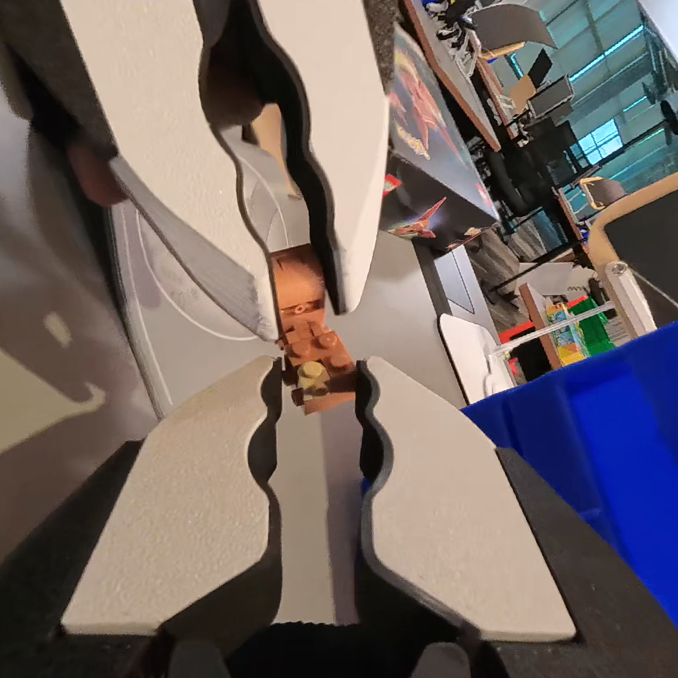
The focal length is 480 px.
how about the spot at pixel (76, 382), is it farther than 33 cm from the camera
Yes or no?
no
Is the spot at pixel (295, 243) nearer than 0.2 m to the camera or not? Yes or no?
no
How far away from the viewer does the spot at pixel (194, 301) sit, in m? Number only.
0.250
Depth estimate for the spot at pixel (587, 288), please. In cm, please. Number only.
515.3
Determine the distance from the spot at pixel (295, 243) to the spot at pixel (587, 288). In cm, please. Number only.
546.2
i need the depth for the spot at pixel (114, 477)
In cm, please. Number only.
8.2
